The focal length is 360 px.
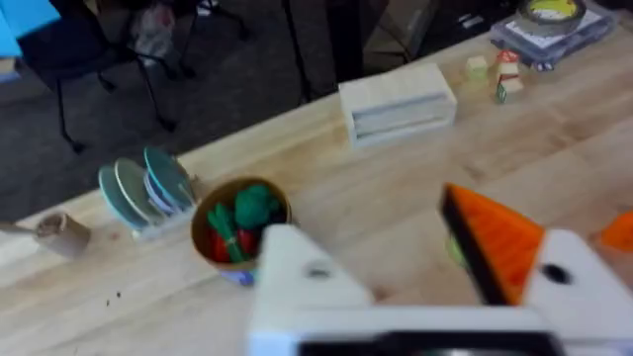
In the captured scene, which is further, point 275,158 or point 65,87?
point 65,87

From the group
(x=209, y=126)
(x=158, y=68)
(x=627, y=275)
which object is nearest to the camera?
(x=627, y=275)

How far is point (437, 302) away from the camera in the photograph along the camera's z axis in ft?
1.569

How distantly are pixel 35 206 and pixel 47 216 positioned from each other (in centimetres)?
164.2

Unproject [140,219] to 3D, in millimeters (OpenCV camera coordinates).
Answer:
(-271, 59, 565)

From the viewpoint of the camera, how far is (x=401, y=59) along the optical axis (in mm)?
1949

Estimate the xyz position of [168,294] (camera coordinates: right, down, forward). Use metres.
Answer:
(-0.221, 0.172, 0.549)

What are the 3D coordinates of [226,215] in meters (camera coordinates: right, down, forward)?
(-0.121, 0.046, 0.496)

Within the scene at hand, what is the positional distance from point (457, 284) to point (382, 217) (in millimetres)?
142

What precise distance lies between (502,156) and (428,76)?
0.189 meters

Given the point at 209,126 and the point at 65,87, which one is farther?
the point at 65,87

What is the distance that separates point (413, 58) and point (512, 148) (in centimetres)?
151.6

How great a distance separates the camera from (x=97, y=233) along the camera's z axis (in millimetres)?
637

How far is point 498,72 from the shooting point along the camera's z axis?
0.666 metres

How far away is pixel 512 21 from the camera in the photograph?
71.3 cm

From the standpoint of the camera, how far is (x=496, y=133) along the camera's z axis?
0.615 m

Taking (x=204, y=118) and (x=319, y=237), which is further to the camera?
(x=204, y=118)

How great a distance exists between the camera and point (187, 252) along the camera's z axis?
0.584 metres

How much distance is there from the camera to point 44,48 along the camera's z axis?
164.7 cm

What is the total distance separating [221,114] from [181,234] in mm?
1565

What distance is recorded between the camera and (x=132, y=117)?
2169mm

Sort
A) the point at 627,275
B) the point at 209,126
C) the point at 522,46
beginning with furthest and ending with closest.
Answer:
the point at 209,126 → the point at 522,46 → the point at 627,275

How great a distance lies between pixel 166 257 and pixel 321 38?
2.057 meters
